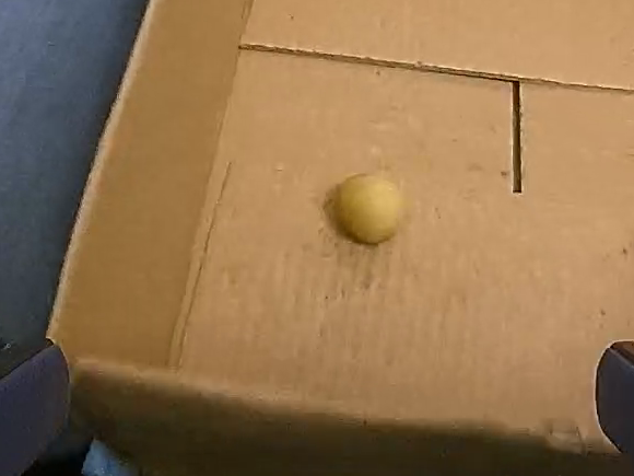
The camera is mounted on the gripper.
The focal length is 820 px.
For the yellow-green fruit at 370,202, is its width over 0.45 in? (Y/N)
Answer: Y.
For this image, determine the depth of the cardboard box. [inches] A rough figure will do.
Answer: 16
